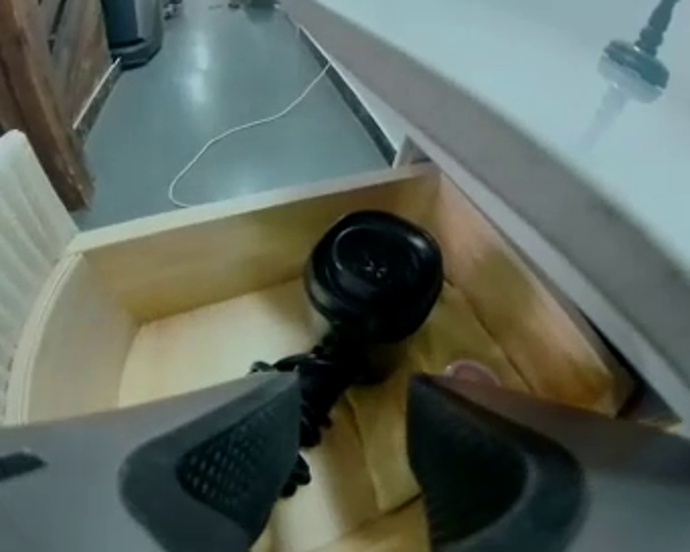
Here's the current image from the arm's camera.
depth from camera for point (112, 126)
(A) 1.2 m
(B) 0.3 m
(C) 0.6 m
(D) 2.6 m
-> (A)
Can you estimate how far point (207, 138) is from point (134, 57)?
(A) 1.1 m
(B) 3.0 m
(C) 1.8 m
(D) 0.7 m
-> (A)
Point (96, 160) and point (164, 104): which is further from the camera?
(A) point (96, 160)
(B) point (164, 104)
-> (B)
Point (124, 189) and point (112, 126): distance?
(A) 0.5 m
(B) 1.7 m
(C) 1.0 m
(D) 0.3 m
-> (A)
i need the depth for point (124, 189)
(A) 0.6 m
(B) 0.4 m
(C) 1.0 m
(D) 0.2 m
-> (C)
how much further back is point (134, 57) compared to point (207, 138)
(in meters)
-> 0.2 m
